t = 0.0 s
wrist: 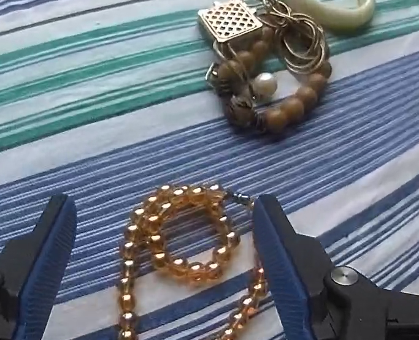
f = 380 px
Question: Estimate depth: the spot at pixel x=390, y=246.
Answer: 6.6 inches

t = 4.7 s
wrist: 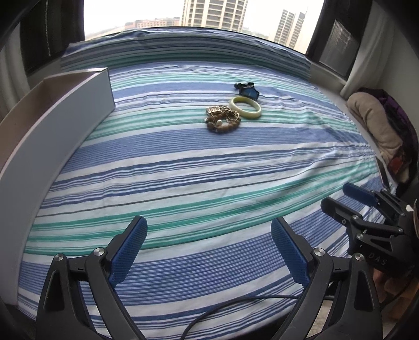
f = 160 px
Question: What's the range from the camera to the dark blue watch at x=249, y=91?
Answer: 14.0 inches

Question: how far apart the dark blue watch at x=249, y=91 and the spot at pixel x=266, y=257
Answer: 14.1 inches

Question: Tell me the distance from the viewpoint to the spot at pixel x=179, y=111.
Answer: 12.2 inches

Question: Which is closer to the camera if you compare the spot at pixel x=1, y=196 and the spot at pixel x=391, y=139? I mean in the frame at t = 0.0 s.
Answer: the spot at pixel x=1, y=196

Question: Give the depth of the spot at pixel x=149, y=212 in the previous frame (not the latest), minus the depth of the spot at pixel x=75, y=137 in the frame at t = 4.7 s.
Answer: -2.6 inches

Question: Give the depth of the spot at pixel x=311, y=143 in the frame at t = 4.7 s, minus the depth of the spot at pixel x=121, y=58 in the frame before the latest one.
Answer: 5.8 inches

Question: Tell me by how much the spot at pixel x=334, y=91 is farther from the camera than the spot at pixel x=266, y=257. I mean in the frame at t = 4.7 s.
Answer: 24.1 inches

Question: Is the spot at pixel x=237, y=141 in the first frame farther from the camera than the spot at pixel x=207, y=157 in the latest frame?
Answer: no

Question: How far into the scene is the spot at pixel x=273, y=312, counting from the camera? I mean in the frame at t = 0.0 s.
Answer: 5.8 inches

